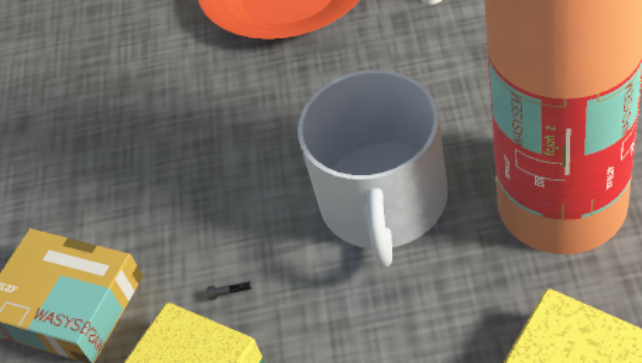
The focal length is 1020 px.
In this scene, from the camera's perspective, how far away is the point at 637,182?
679 millimetres

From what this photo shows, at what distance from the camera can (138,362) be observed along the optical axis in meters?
0.63

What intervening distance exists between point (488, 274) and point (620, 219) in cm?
9.3

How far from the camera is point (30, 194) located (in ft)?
2.52

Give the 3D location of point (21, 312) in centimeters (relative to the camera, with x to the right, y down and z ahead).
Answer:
(-18.7, 8.2, 67.0)

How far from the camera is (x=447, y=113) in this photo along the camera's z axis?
0.74 meters

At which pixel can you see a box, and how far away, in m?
[59, 295], 0.672 m

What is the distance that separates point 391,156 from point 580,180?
0.17 m

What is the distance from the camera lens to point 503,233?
0.67 metres

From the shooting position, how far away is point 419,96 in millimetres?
667

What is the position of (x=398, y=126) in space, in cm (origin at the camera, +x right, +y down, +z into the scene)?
(5.4, -3.9, 71.4)

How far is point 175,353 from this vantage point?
2.069 feet

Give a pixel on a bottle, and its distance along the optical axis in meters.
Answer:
(566, 31), 0.495 meters

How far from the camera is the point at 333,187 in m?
0.64
